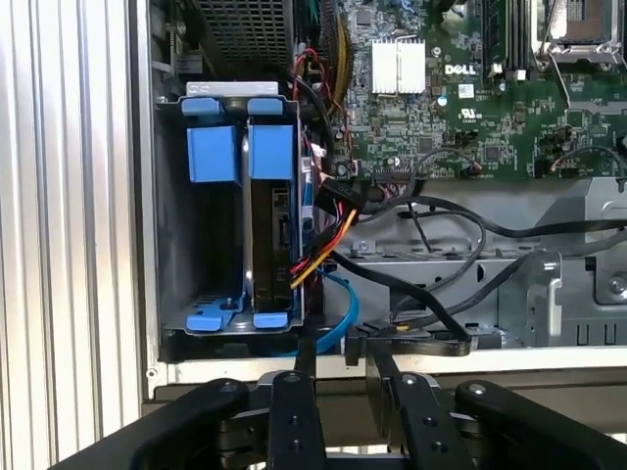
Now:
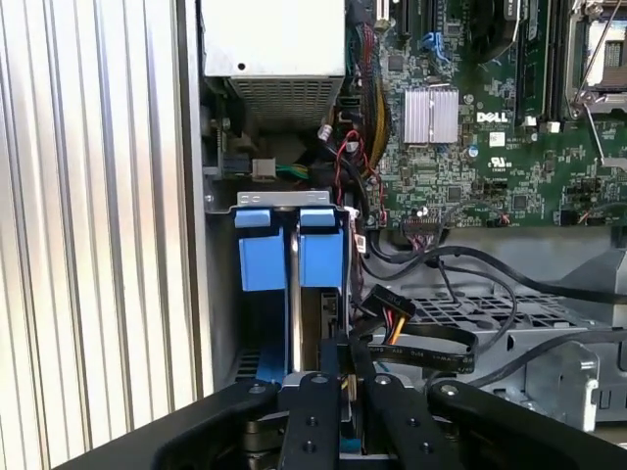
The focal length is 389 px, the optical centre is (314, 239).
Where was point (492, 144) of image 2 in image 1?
[461, 96]
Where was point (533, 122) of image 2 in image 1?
[499, 70]
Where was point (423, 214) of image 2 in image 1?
[395, 165]
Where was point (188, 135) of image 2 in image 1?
[135, 21]
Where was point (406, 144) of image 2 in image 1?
[375, 94]
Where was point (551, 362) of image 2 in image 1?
[519, 285]
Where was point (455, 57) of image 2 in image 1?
[421, 12]
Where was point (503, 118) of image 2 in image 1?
[471, 71]
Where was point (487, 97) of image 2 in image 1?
[454, 50]
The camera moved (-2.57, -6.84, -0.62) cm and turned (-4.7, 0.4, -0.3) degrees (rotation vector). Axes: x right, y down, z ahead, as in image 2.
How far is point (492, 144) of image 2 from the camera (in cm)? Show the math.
In image 1: (461, 96)
Lens distortion: small
Without the rotation = (461, 96) rotated by (4.7, -0.4, 0.3) degrees = (464, 60)
Shift in y = 60 − 144 = -84 px
Pixels from centre = 60 − 239 = -179 px
Depth = (focal length × move down − pixels from centre × move ahead) / shift = (389 × (-6.84) − (-179) × (-0.62)) / (-84) = (-2660.76 − 110.98) / (-84) = -2771.74 / (-84) = 33.0 cm
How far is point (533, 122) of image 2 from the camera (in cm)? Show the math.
In image 1: (499, 70)
Lens distortion: small
Without the rotation = (499, 70) rotated by (4.7, -0.4, 0.3) degrees = (504, 32)
Shift in y = 32 − 122 = -90 px
Pixels from centre = 32 − 239 = -207 px
Depth = (focal length × move down − pixels from centre × move ahead) / shift = (389 × (-6.84) − (-207) × (-0.62)) / (-90) = (-2660.76 − 128.34) / (-90) = -2789.1 / (-90) = 31.0 cm
